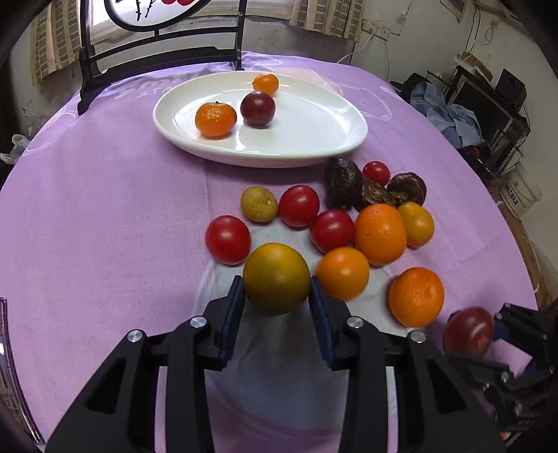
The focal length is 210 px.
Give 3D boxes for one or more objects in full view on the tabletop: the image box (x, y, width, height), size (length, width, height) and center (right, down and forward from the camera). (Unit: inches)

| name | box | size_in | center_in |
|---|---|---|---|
| red cherry tomato | [278, 185, 41, 43] | [1.0, 1.0, 1.0] | [0.5, -0.5, 6.2] |

